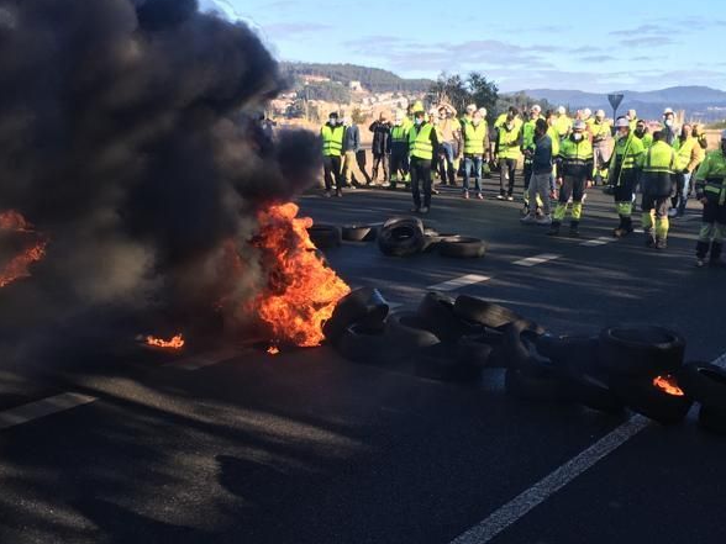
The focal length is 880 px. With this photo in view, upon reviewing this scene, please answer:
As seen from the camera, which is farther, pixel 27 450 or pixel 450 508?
pixel 27 450

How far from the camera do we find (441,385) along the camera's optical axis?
7.05 metres

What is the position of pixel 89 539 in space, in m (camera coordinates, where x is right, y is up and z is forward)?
(-1.38, -1.36, 4.45)

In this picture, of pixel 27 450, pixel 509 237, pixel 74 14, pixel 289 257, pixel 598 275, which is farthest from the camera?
pixel 509 237

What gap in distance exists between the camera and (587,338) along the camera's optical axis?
254 inches

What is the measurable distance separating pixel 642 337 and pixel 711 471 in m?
1.40

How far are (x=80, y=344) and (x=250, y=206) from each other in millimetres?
1962

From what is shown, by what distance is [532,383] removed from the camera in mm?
6529

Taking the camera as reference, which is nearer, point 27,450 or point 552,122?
point 27,450

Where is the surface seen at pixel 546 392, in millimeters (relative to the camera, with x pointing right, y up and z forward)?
(1369, -903, 6475)

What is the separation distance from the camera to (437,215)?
19.1m

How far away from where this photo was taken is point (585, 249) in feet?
47.5

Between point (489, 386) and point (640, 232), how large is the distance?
1096 centimetres

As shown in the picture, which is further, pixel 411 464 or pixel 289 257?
pixel 289 257

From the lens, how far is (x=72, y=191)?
6.98 meters

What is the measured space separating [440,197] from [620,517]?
60.5ft

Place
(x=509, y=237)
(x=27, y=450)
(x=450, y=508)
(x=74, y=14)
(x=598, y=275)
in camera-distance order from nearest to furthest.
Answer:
(x=450, y=508)
(x=27, y=450)
(x=74, y=14)
(x=598, y=275)
(x=509, y=237)

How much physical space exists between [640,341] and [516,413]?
1059mm

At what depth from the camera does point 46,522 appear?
4636 mm

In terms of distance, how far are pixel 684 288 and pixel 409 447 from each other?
6.80m

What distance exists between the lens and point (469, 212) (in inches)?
780

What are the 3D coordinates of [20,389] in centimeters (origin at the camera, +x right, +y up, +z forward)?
(-260, -90, 681)

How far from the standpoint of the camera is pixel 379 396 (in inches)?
265
